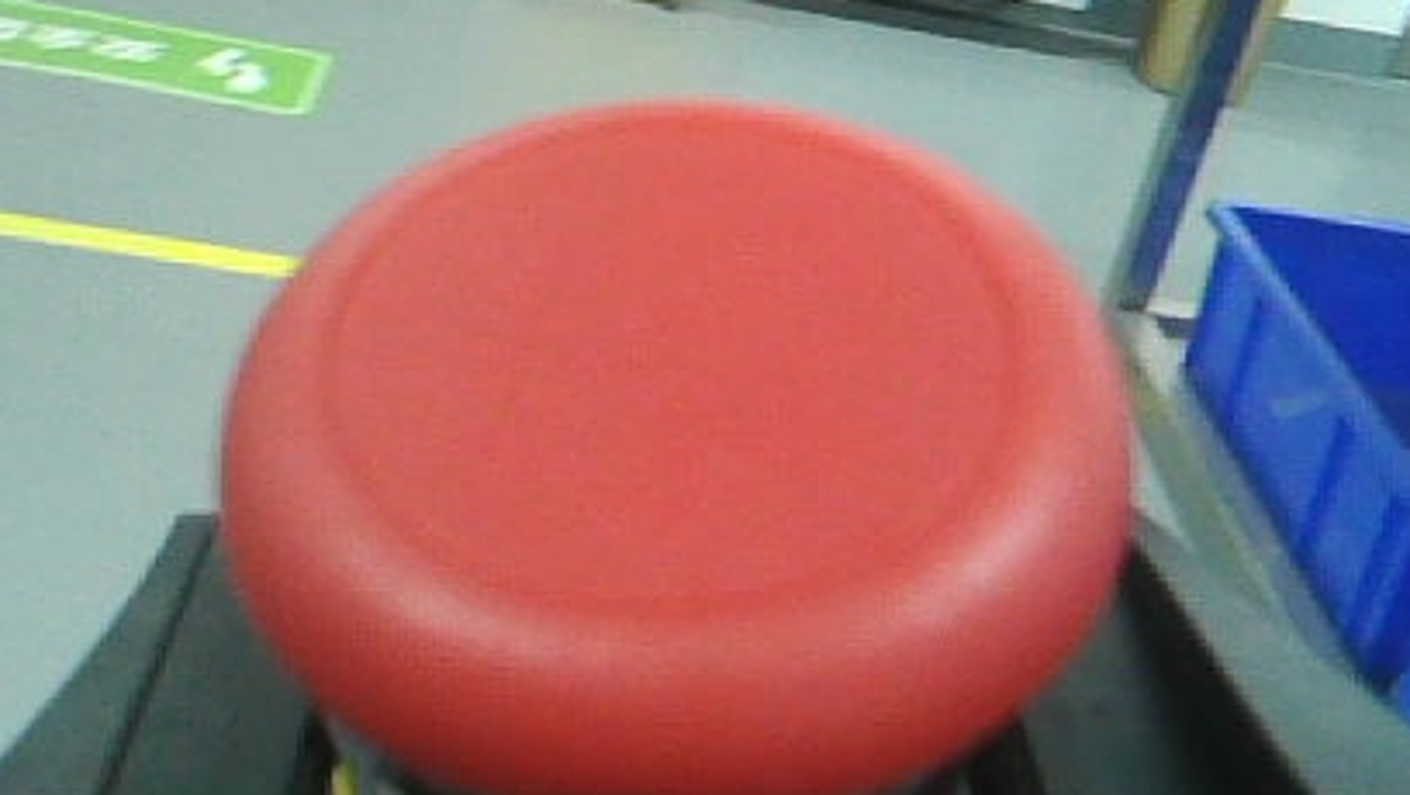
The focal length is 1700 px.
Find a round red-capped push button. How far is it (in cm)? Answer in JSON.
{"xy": [679, 440], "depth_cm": 7.8}
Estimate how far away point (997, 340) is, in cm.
8.2
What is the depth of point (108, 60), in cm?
281.3
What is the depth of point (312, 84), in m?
2.880
